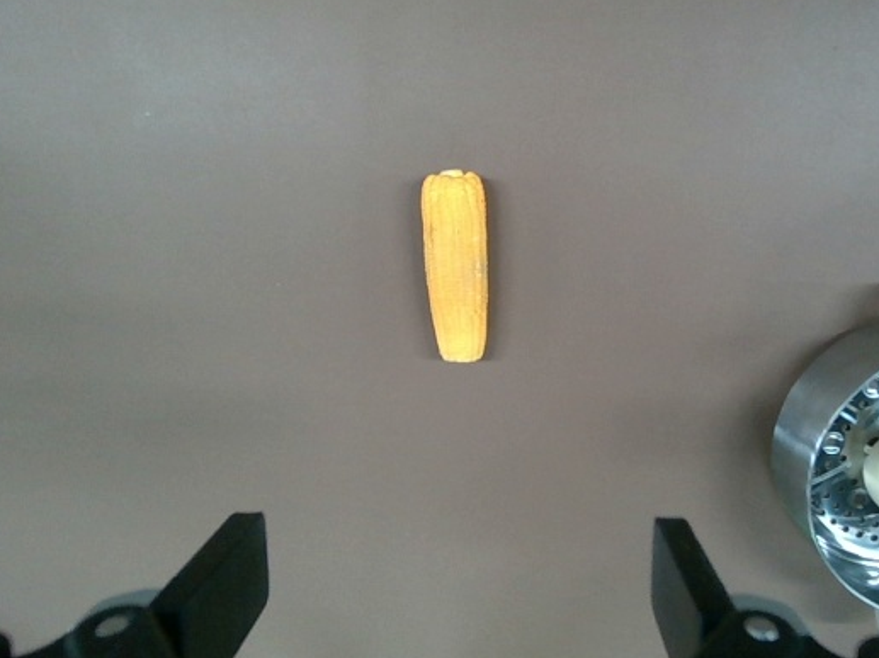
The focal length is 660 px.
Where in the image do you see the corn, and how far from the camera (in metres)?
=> (458, 288), 0.526 m
